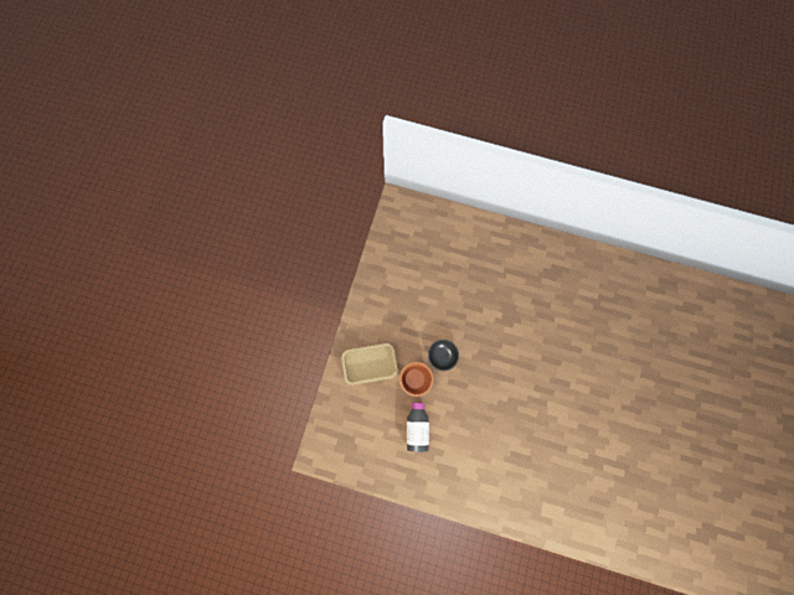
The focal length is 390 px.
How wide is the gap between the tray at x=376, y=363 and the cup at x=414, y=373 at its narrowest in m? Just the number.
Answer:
0.011
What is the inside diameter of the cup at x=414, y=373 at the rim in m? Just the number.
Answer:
0.070
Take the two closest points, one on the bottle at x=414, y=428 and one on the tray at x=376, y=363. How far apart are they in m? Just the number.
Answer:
0.072
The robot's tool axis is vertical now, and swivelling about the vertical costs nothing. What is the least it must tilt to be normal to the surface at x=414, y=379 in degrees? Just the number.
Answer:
1
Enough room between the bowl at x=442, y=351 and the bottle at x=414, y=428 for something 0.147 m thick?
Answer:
no
